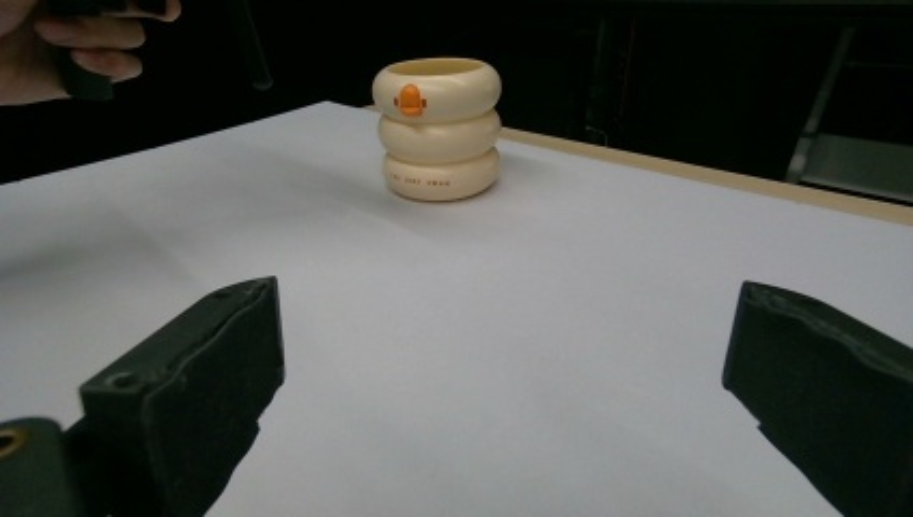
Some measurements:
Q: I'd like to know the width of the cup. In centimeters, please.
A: 9.8
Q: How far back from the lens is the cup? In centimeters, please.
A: 33.7
